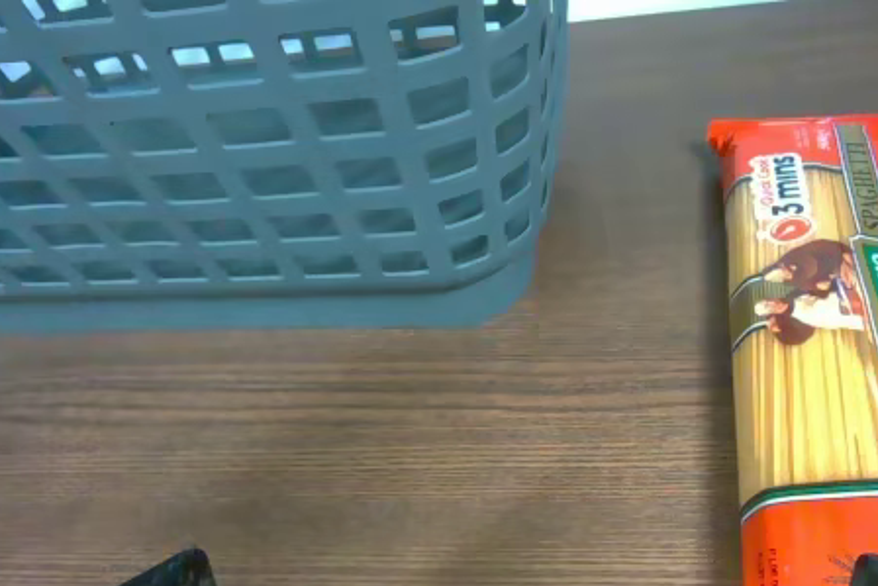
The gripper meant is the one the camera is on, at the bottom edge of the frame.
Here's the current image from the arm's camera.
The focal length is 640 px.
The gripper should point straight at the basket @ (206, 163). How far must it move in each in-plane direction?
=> Left 12.1 cm and up 3.8 cm
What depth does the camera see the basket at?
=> 23.1 cm
